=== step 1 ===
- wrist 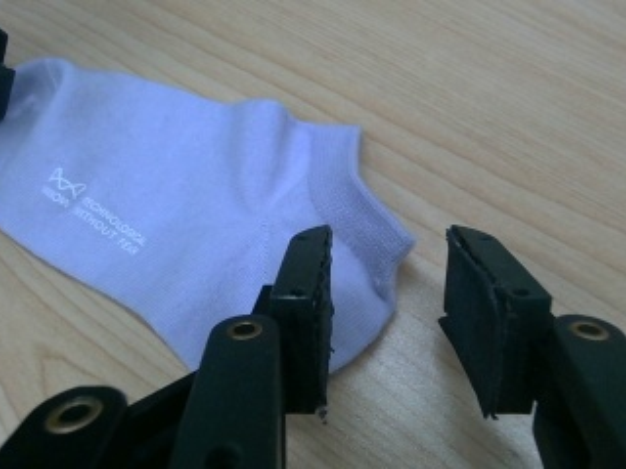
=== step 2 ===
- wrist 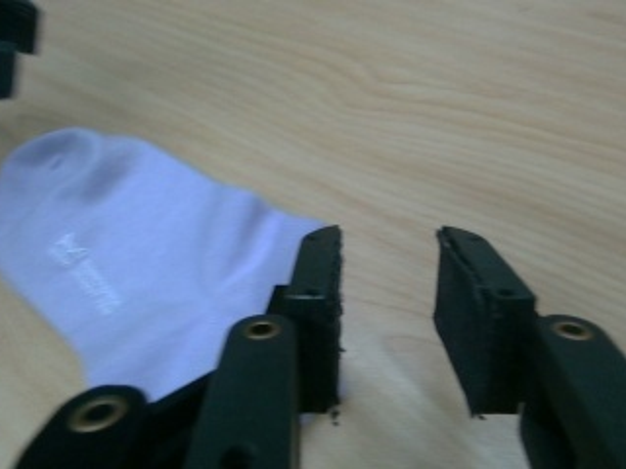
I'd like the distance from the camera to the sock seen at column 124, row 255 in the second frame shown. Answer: Approx. 18.1 centimeters.
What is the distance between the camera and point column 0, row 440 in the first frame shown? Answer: Approx. 12.1 centimeters.
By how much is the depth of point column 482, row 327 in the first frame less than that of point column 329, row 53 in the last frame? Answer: 16.8 centimeters.
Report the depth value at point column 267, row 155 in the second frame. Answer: Approx. 20.2 centimeters.
